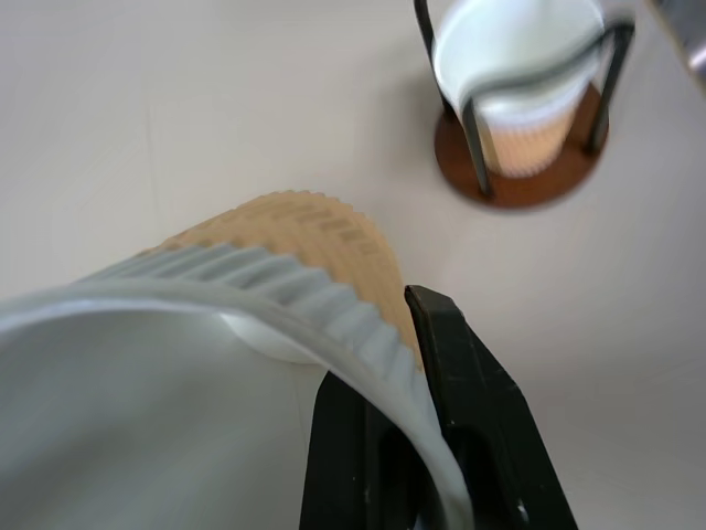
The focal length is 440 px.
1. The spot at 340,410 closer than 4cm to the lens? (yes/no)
no
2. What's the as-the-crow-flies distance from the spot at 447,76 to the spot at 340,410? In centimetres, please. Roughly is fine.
20
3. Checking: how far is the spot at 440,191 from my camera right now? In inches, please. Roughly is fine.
12
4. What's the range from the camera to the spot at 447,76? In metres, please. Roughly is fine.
0.21
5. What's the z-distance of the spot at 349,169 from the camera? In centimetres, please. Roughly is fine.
32
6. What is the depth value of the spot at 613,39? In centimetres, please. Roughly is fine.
17
